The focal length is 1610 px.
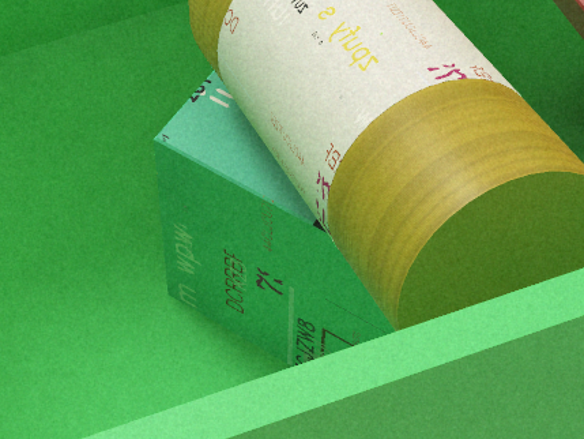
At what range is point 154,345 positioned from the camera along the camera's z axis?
0.551m

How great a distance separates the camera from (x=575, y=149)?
23.67 inches

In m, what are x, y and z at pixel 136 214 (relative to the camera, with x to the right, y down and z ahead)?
(-0.056, -0.002, 0.582)

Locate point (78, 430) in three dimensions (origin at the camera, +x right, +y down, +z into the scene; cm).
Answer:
(-7.1, 7.0, 53.2)

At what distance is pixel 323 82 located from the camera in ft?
1.344

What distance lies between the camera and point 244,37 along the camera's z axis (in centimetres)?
44.1

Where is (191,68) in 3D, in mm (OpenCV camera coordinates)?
(-39, -58, 621)

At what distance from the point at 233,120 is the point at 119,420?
0.372 feet

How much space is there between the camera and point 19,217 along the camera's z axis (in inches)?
22.85

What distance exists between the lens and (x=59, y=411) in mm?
536

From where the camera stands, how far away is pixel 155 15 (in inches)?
25.03

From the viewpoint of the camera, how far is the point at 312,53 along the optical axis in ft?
1.367

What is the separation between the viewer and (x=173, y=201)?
1.672 ft
